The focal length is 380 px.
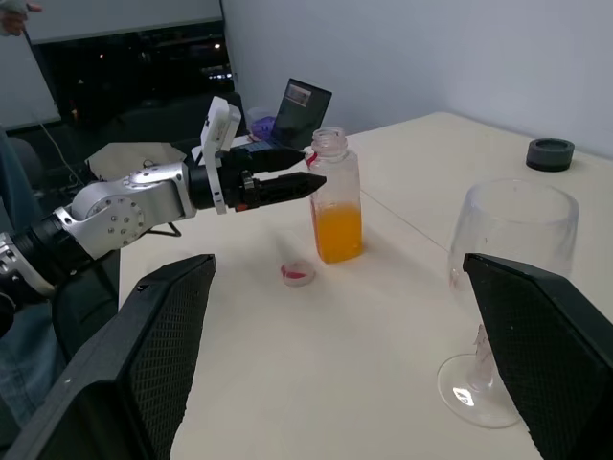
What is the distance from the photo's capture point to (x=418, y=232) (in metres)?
0.48

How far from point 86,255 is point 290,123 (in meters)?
0.77

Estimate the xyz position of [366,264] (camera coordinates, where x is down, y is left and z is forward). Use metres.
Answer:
(0.039, -0.075, 0.440)

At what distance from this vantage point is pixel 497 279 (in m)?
0.09

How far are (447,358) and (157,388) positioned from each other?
307 millimetres

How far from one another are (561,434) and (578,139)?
2.282 feet

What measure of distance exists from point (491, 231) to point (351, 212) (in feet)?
0.77

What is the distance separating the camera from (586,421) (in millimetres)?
61

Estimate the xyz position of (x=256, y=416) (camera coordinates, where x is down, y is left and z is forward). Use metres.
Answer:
(0.147, 0.037, 0.298)

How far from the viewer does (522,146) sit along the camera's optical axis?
0.64 m

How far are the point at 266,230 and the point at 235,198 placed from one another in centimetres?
14.0

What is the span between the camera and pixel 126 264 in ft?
1.62

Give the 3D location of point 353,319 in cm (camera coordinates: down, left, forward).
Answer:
(8.7, -5.1, 37.2)

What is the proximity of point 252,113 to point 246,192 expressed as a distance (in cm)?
78.4

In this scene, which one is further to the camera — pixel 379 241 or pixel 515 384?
pixel 379 241

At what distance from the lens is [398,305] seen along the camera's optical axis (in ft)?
1.25

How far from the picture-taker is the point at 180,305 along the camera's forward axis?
7.8 cm

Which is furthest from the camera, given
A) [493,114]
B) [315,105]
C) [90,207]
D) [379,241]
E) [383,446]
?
[315,105]

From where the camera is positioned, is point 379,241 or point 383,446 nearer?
point 383,446

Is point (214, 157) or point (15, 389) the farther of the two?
point (15, 389)

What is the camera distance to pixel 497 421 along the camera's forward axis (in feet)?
0.90

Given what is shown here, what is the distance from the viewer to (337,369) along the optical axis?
1.067 ft

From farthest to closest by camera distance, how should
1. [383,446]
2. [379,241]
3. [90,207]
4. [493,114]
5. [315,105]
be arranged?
[315,105]
[493,114]
[379,241]
[90,207]
[383,446]
